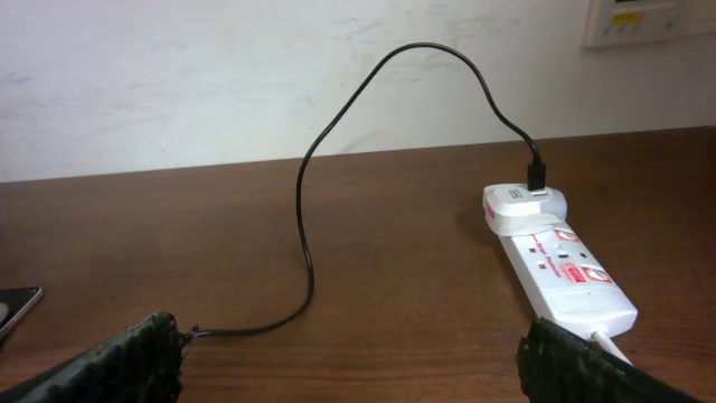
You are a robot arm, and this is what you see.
Determine how far the end effector tips are from the phone. Measure in centimetres. Just the number. 44.9
